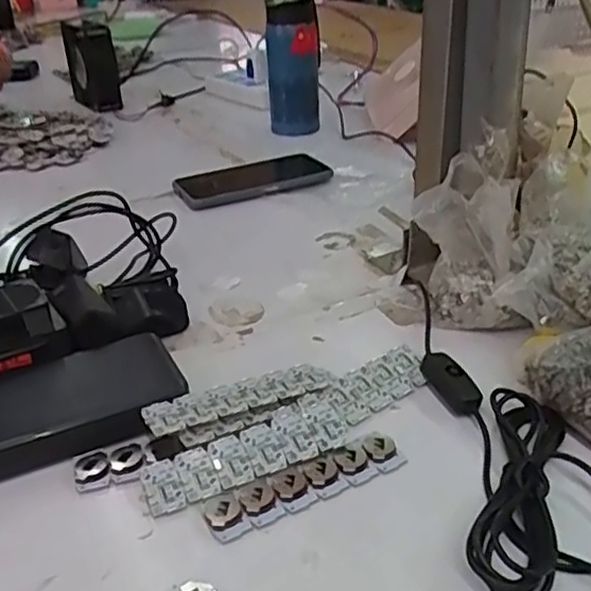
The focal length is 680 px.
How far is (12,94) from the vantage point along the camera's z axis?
1.314m

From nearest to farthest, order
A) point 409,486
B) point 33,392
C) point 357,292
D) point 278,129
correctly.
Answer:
point 409,486
point 33,392
point 357,292
point 278,129

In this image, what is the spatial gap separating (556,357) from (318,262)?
10.11 inches

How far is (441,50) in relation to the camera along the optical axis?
0.487 meters

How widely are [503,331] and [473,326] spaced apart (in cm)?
2.0

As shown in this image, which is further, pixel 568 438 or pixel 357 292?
pixel 357 292

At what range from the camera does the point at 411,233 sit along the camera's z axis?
526 mm

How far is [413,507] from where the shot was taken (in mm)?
329

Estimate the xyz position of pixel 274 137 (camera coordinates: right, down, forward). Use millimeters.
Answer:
(-29, -213, 928)

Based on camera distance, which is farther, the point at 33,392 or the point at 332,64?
the point at 332,64

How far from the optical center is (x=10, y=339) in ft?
1.340

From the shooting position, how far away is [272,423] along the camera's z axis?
0.367 meters

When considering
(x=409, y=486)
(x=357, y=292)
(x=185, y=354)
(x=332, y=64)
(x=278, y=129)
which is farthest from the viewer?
(x=332, y=64)

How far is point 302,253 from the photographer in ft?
1.988

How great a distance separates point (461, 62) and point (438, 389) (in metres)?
0.238

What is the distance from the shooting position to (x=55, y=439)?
357 millimetres

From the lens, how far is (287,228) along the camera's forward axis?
2.134ft

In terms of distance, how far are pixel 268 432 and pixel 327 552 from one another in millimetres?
75

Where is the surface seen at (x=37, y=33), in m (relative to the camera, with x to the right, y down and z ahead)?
(-0.772, -0.784, 2.070)

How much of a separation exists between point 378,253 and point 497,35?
21.3cm

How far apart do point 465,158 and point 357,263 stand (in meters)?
0.147

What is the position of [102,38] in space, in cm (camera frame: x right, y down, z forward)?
(-28.0, -37.2, 100.3)

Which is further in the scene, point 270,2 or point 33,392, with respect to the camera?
point 270,2
